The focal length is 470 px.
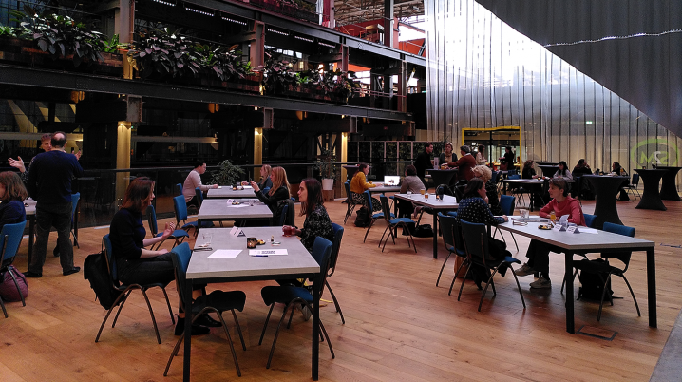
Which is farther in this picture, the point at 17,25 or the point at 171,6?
the point at 171,6

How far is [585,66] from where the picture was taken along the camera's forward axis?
3391mm

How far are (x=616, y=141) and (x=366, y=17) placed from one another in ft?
58.4

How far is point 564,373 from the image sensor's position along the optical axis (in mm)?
3414

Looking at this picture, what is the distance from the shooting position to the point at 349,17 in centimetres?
2948

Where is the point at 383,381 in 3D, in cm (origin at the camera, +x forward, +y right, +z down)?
(325, 29, 132)

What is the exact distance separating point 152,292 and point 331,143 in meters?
14.0

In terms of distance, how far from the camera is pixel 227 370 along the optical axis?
11.2 ft

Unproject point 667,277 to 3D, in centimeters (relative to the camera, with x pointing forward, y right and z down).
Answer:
(610, 425, 113)

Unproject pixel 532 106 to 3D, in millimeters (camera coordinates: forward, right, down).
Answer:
(19328, 7897, -3468)

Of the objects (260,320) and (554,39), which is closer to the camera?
(554,39)

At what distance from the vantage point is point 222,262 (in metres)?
3.29

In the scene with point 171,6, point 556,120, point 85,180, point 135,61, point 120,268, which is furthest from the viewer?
point 556,120

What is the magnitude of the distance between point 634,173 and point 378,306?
16522 mm

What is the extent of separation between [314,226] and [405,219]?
3.66 metres

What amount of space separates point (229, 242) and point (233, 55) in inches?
383

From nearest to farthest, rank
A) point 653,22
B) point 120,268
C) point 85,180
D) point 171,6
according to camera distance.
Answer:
point 653,22
point 120,268
point 85,180
point 171,6

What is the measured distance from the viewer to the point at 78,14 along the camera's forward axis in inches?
473

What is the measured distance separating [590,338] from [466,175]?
218 inches

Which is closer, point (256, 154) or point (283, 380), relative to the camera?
point (283, 380)

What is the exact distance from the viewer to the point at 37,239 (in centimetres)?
575

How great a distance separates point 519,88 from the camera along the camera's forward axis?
64.3ft

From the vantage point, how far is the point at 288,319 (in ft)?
14.7
